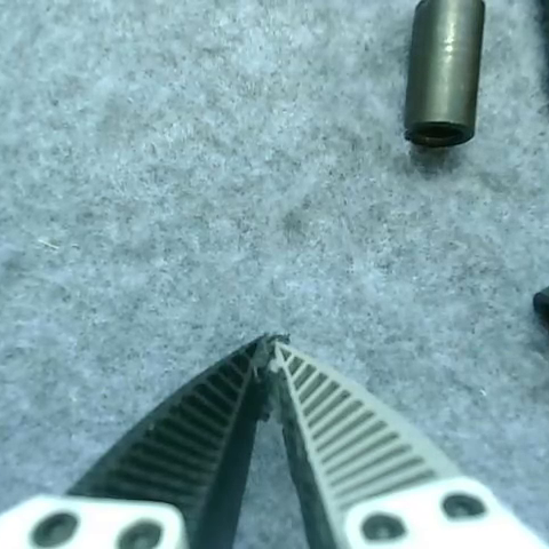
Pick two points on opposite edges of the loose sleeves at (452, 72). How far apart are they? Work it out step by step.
Actual size ≈ 1.7 cm
Opposite edges: (408, 69), (478, 75)
Size in the image = √((478 − 408)² + (75 − 69)²) = 70 px
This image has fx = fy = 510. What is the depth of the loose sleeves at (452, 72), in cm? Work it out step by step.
Distance = focal length × actual size / size in the image = 510 × 1.7 / 70 = 12.4 cm
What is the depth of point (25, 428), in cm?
13.6
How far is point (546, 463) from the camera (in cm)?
13.1
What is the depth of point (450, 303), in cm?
13.6
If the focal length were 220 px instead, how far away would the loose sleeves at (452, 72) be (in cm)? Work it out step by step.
Distance = focal length × actual size / size in the image = 220 × 1.7 / 70 = 5.3 cm
